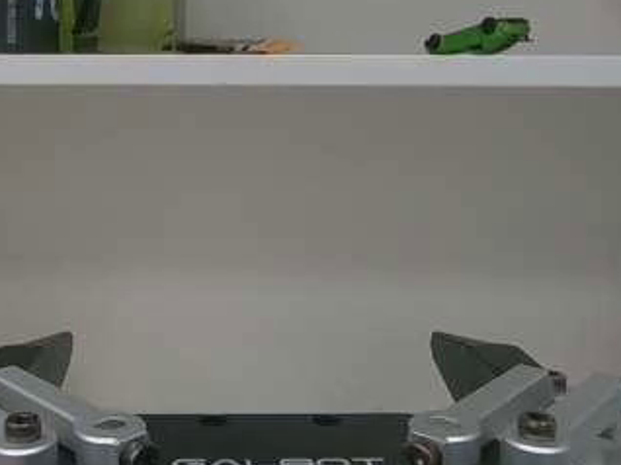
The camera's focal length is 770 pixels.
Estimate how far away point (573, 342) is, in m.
0.73
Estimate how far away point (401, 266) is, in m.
0.72
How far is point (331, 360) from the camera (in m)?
0.74
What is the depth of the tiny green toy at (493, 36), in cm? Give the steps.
Physical size: about 7.4 cm
Edges: (432, 36), (530, 36)
Size in pixels = 530 - 432 = 98 px
Distance from the camera = focal length * physical size / size in pixels = 770 * 7.4 / 98 = 58.1 cm
